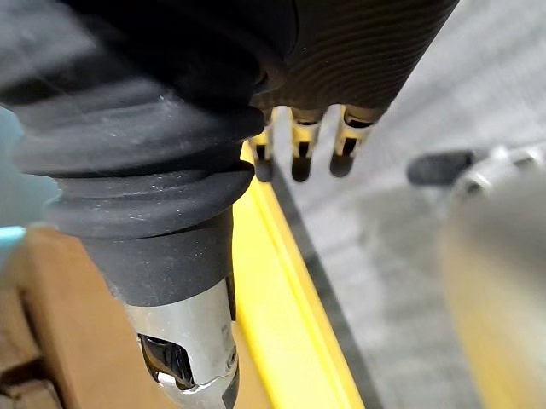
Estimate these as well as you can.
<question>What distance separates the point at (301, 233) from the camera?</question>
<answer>around 63.9 cm</answer>
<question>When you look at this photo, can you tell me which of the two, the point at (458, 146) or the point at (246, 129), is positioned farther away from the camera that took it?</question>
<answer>the point at (458, 146)</answer>
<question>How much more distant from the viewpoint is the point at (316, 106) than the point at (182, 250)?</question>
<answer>around 4.1 cm</answer>
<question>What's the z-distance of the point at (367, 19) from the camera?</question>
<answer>around 7.1 cm</answer>
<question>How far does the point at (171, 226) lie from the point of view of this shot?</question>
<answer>around 5.8 cm</answer>
